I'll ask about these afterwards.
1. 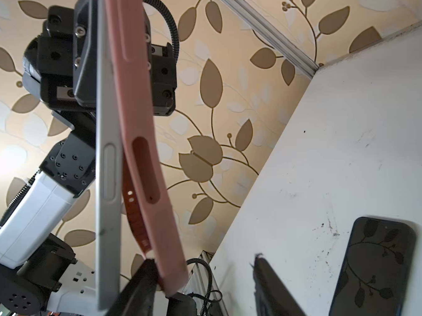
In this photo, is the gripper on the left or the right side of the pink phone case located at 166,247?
Right
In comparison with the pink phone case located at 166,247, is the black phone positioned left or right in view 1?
Right
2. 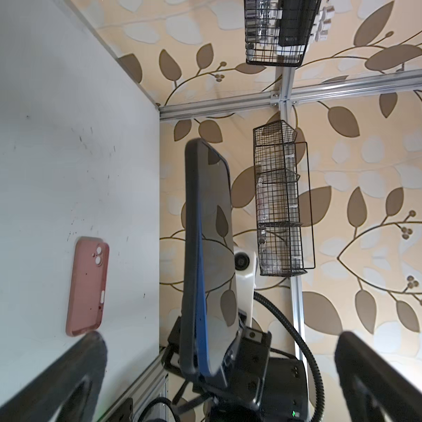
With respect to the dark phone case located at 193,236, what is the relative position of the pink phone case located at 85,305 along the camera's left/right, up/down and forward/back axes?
Left: 22.4 cm / down: 14.1 cm / forward: 26.7 cm
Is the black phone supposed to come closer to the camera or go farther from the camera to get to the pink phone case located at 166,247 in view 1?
Closer
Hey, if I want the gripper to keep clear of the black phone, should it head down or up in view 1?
Up
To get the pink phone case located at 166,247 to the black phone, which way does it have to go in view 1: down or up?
Down
